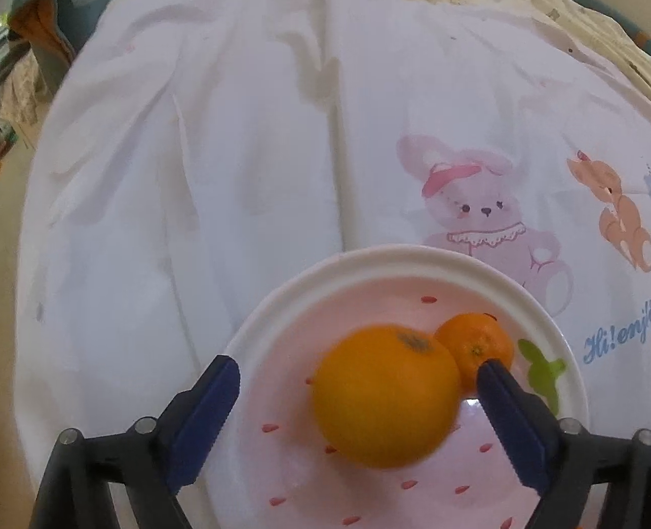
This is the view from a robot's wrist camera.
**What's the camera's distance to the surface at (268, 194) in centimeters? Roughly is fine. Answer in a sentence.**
The surface at (268, 194) sits about 18 centimeters away.

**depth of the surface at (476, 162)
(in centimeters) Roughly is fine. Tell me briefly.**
Estimated at 21 centimeters.

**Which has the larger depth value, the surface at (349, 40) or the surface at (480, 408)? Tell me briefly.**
The surface at (349, 40).

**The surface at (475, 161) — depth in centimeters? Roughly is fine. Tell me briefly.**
Maybe 21 centimeters.

